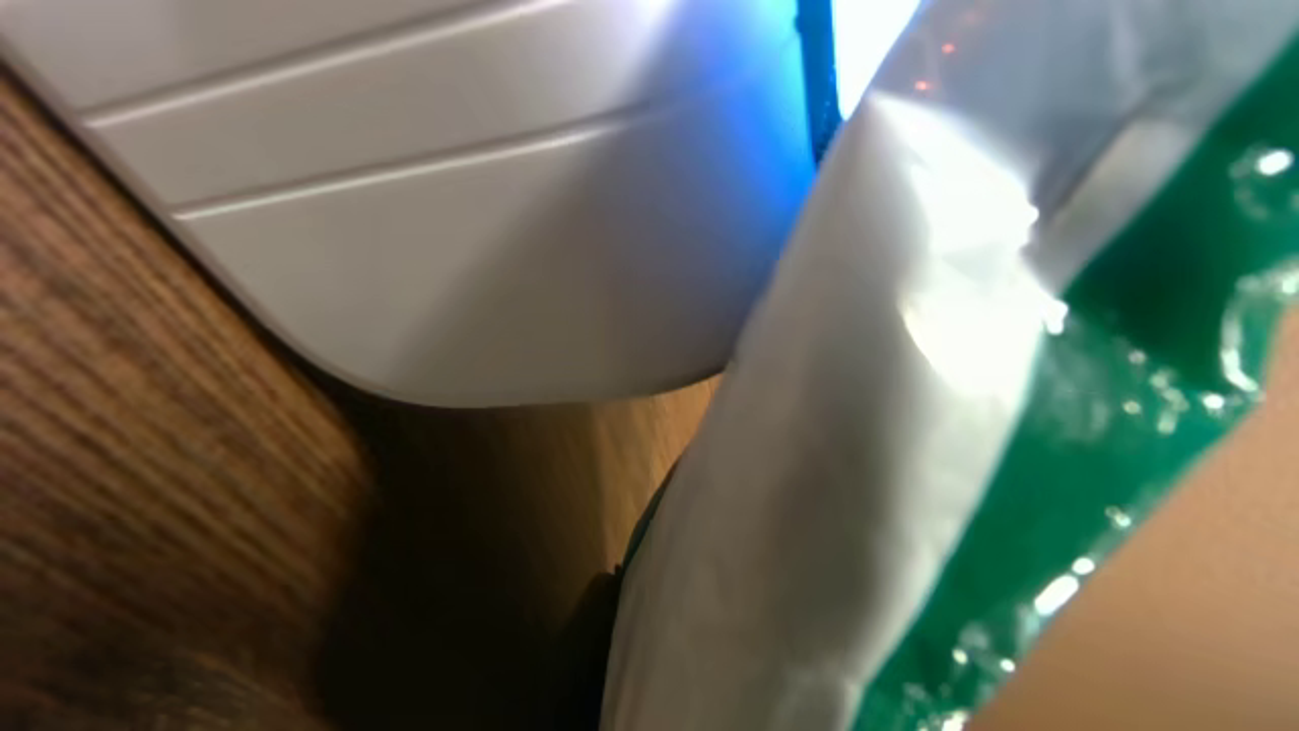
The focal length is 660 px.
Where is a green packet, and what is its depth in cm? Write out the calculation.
Location: (999, 366)
Edge pixels: (775, 280), (1177, 479)
Apparent span = √((1177 − 775)² + (479 − 280)²) = 449 px
Physical span ≈ 3.9 cm
Distance = focal length × physical span / apparent span = 660 × 3.9 / 449 = 5.7 cm
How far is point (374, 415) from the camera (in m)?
0.100
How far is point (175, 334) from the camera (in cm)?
7.2
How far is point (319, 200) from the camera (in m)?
0.063
